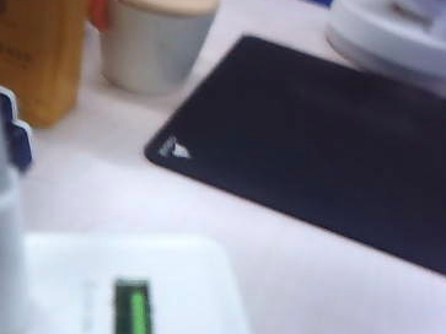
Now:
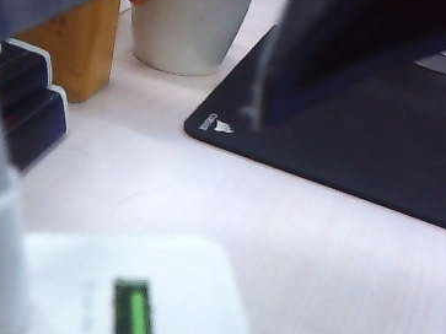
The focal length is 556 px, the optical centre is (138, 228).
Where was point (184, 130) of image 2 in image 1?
[144, 155]
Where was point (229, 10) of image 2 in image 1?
[189, 36]
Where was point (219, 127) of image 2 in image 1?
[177, 150]
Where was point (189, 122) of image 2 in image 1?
[149, 146]
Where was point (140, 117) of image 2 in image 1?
[104, 142]
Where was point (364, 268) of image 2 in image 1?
[297, 290]
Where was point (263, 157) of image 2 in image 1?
[216, 181]
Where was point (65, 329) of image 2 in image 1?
on the gripper
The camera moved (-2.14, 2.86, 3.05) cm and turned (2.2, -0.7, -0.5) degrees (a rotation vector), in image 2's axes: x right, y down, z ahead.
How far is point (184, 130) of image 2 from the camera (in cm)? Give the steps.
Same point in image 1: (144, 155)
Lens distortion: small
Without the rotation = (144, 155) rotated by (-2.2, 0.7, 0.5) degrees = (151, 177)
Disparity in y = 177 − 130 = 47 px
Pixels from centre = 177 − 228 = -51 px
Depth = (focal length × move down − pixels from centre × move ahead) / disparity = (556 × 2.86 − (-51) × 3.05) / 47 = (1590.16 − (-155.55)) / 47 = 1745.71 / 47 = 37.1 cm
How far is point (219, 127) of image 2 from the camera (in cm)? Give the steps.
Same point in image 1: (177, 150)
Lens distortion: small
Without the rotation = (177, 150) rotated by (-2.2, 0.7, 0.5) degrees = (184, 172)
Disparity in y = 172 − 127 = 45 px
Pixels from centre = 172 − 228 = -56 px
Depth = (focal length × move down − pixels from centre × move ahead) / disparity = (556 × 2.86 − (-56) × 3.05) / 45 = (1590.16 − (-170.8)) / 45 = 1760.96 / 45 = 39.1 cm
